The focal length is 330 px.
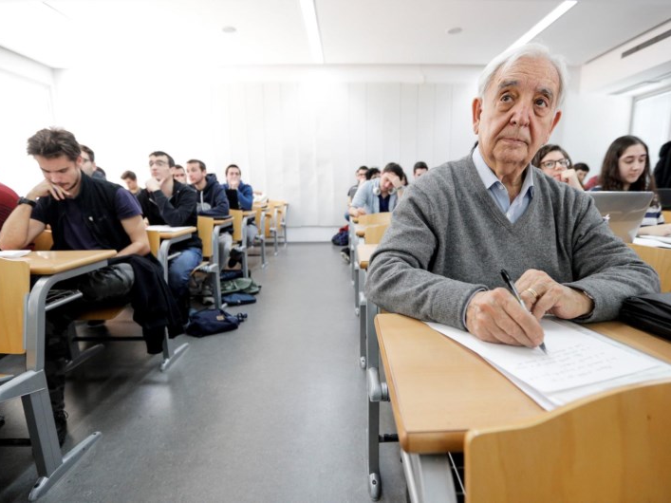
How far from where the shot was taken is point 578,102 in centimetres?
586

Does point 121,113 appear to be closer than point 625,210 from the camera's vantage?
No

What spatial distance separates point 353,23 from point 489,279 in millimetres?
4680

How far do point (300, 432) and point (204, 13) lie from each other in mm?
4798

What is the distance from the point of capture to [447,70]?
5.95m

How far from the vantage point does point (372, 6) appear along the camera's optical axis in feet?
12.8

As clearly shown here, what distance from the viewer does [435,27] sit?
4.47 meters

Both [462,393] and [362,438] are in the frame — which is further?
[362,438]

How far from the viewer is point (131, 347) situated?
240cm

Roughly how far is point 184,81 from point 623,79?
7.28 metres

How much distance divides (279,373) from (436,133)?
5559 millimetres

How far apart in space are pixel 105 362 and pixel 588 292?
2.61 m

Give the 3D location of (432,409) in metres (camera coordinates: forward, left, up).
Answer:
(0.41, -0.12, -0.20)

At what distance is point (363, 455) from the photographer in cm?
137

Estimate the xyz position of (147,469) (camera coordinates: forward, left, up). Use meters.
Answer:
(1.36, 0.75, -0.87)

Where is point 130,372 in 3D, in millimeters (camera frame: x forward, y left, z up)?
(2083, 1248, -741)

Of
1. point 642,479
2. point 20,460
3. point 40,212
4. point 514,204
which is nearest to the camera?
point 642,479

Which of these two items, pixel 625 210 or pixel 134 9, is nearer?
pixel 625 210

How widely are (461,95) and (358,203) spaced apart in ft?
12.3

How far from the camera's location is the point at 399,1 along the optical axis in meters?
3.79

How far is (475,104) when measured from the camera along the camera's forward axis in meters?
0.97

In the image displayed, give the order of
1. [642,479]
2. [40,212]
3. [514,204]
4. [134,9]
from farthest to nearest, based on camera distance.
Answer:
[134,9]
[40,212]
[514,204]
[642,479]

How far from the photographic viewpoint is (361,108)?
6.11 meters
